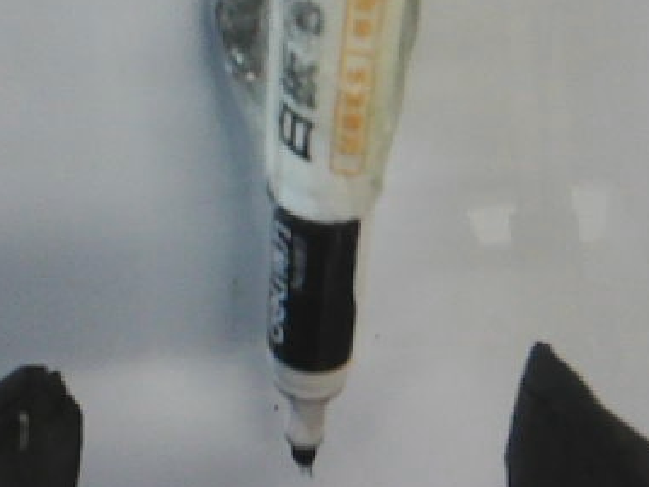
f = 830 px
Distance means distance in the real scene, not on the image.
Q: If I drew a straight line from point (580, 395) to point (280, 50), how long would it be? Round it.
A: 2 in.
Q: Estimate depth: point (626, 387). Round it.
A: 7 in.
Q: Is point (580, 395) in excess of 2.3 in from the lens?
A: Yes.
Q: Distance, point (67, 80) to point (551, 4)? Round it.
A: 3 in.
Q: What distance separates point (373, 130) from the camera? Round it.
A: 5 in.
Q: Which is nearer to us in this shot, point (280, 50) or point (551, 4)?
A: Point (280, 50).
